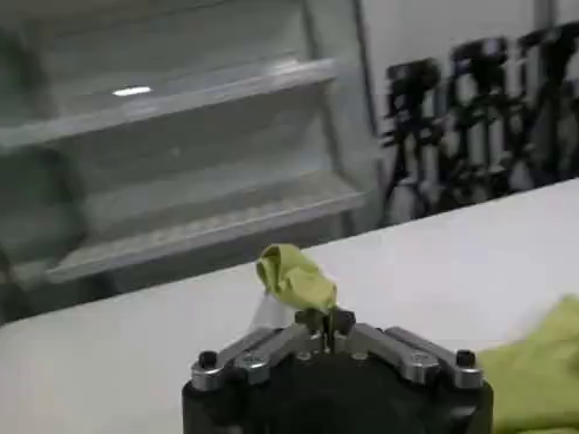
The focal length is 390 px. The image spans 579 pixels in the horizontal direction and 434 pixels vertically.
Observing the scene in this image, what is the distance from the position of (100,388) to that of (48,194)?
98.3cm

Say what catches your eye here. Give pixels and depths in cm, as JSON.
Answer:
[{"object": "shirt", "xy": [571, 367], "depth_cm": 29.6}]

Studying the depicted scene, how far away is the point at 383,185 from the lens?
1.00 meters

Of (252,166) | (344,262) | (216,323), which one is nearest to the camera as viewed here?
(216,323)

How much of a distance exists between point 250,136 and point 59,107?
2.047 ft

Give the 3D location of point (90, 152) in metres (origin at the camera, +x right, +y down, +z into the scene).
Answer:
(-0.667, -0.215, 1.321)

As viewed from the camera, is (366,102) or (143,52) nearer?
(366,102)

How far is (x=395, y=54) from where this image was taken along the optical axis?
1550mm

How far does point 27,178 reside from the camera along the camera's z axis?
3.644 ft

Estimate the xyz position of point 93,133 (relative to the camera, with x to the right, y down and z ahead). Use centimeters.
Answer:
(-65.0, -27.6, 131.1)

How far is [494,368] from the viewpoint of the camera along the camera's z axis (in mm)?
315

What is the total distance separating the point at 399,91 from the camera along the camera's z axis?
1.23 m

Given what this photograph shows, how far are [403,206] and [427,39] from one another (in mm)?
705

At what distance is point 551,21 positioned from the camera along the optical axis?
5.390 feet

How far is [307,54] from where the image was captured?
135.1 centimetres

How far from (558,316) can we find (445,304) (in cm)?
10.5

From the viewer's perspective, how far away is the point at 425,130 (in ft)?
3.90

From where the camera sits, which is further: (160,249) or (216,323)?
(160,249)
